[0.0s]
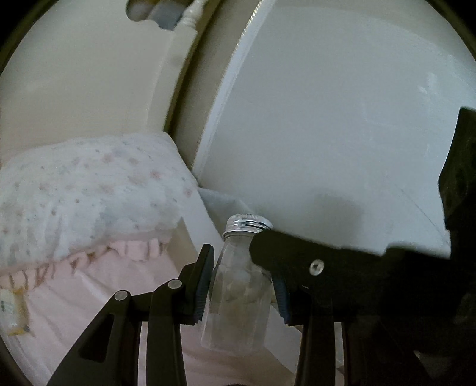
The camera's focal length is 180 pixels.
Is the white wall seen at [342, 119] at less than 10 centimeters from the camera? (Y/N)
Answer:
N
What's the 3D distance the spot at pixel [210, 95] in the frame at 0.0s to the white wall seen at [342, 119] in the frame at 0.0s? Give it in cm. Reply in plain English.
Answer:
The spot at pixel [210, 95] in the frame at 0.0s and the white wall seen at [342, 119] in the frame at 0.0s sit about 39.8 centimeters from each other.
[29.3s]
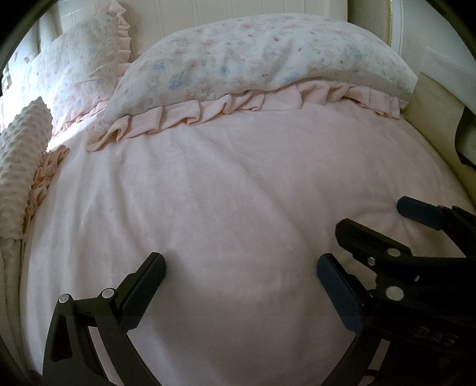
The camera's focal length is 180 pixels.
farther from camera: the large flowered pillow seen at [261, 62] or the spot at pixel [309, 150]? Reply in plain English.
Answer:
Of the large flowered pillow seen at [261, 62] and the spot at pixel [309, 150], the one with the larger depth is the large flowered pillow seen at [261, 62].
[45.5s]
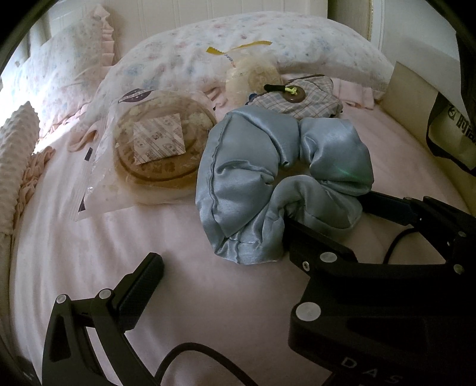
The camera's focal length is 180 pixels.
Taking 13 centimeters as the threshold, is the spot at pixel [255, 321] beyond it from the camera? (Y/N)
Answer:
N
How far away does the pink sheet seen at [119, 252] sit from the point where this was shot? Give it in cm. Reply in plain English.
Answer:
The depth of the pink sheet seen at [119, 252] is 8.9 centimeters.
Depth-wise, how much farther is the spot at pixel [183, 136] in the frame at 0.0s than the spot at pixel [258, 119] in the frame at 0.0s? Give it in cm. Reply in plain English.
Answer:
Along the depth axis, the spot at pixel [183, 136] in the frame at 0.0s lies beyond the spot at pixel [258, 119] in the frame at 0.0s by 23.3 centimeters.
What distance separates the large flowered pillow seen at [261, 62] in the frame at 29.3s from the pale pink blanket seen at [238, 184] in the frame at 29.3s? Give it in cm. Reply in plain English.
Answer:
The Euclidean distance from the large flowered pillow seen at [261, 62] in the frame at 29.3s to the pale pink blanket seen at [238, 184] in the frame at 29.3s measures 18.1 centimeters.
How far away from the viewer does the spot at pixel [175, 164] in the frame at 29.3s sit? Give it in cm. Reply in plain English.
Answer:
In camera coordinates, the spot at pixel [175, 164] in the frame at 29.3s has a depth of 14.9 centimeters.
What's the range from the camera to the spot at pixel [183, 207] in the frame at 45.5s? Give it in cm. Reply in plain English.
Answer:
The spot at pixel [183, 207] in the frame at 45.5s is at a depth of 11.0 centimeters.
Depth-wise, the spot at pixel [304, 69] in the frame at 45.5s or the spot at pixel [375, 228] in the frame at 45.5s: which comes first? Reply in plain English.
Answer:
Between the spot at pixel [304, 69] in the frame at 45.5s and the spot at pixel [375, 228] in the frame at 45.5s, the one closer to the camera is the spot at pixel [375, 228] in the frame at 45.5s.
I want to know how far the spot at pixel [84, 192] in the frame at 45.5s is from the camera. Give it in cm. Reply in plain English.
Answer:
The z-distance from the camera to the spot at pixel [84, 192] in the frame at 45.5s is 11.8 centimeters.
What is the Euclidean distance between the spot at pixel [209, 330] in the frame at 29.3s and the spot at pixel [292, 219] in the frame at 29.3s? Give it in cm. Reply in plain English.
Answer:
In the real scene, the spot at pixel [209, 330] in the frame at 29.3s and the spot at pixel [292, 219] in the frame at 29.3s are separated by 8.3 centimeters, point to point.
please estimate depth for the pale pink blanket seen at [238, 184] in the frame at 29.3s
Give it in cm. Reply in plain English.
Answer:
The distance between the lens and the pale pink blanket seen at [238, 184] in the frame at 29.3s is 13.2 centimeters.
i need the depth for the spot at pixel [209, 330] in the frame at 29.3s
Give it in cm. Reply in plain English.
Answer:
The distance between the lens and the spot at pixel [209, 330] in the frame at 29.3s is 7.4 centimeters.
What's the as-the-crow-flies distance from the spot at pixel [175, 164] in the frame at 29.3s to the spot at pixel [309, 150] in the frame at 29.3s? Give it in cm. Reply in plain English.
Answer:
Measured in 3D, the distance from the spot at pixel [175, 164] in the frame at 29.3s to the spot at pixel [309, 150] in the frame at 29.3s is 12.1 centimeters.
